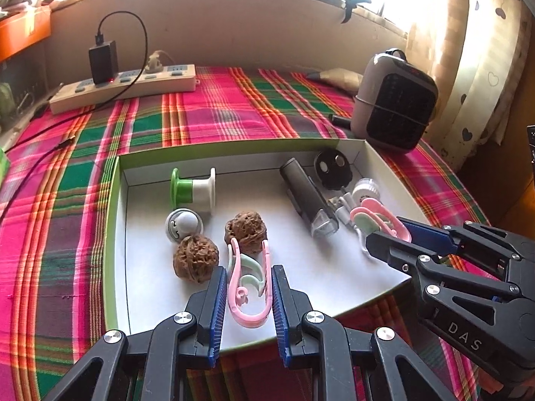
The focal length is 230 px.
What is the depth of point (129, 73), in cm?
30.1
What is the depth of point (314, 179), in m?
0.212
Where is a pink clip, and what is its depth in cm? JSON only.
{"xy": [237, 293], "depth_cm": 11.4}
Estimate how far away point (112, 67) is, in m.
0.268
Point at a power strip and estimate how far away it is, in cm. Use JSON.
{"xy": [176, 78], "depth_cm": 29.3}
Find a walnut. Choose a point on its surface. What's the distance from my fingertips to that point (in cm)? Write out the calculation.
Where the fingertips would meet: pixel (246, 274), depth ≈ 13.1 cm
Walnut: pixel (197, 255), depth ≈ 12.7 cm
Ahead = object depth - fingertip depth = 12.7 - 13.1 = -0.4 cm
Right of the fingertips ≈ -2.7 cm
Down from the fingertips ≈ -1.1 cm
Straight-line distance = √(ahead² + right² + down²) = √((-0.4)² + (-2.7)² + (-1.1)²) = 2.9 cm
